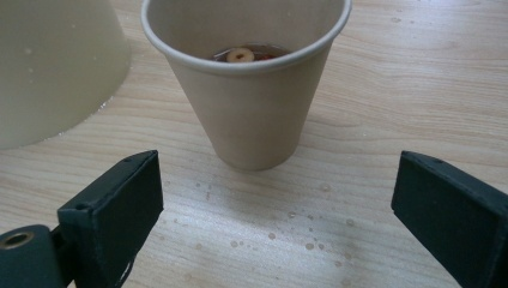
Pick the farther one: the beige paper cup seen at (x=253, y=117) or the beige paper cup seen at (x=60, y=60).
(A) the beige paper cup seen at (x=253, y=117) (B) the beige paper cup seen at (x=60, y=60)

(B)

